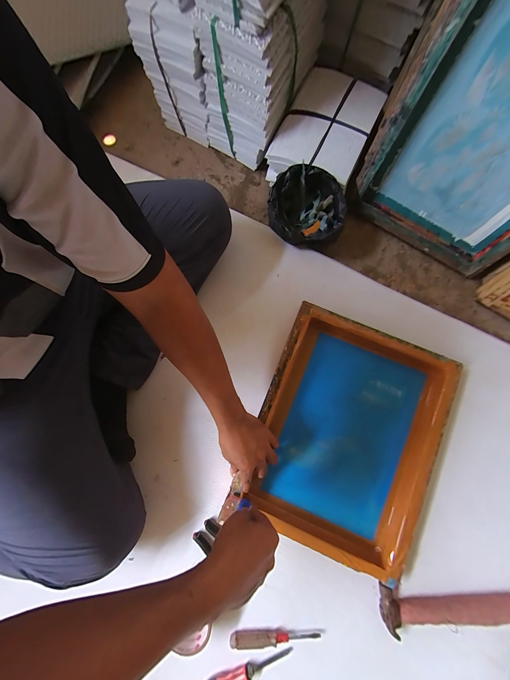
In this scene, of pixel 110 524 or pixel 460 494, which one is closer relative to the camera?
pixel 110 524

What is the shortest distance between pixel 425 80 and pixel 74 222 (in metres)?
0.556

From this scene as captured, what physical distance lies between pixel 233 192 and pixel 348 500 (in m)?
0.775

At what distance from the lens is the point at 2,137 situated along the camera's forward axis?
152 mm

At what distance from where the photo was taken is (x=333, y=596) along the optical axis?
45.6 centimetres

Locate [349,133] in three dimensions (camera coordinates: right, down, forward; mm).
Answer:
(219, -479, 540)

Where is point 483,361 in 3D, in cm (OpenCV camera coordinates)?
(49.1, 4.7, 49.9)

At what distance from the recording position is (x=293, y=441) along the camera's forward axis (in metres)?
0.507

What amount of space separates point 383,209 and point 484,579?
2.594 feet

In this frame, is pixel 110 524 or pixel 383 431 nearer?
pixel 110 524

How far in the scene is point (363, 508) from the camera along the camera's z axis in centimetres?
47.5

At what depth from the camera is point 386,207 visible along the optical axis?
0.562m

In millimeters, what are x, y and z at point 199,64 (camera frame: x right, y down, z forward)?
(-110, -545, 460)

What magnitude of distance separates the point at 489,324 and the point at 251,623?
0.810 metres

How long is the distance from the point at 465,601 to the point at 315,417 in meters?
0.412

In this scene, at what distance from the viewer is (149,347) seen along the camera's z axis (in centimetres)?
50.0

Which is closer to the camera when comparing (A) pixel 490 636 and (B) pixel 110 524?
(B) pixel 110 524

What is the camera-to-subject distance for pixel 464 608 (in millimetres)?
424

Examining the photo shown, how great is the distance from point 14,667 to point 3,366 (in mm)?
285

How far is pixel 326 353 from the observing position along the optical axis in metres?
0.524

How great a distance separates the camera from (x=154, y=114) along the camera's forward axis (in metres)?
0.648
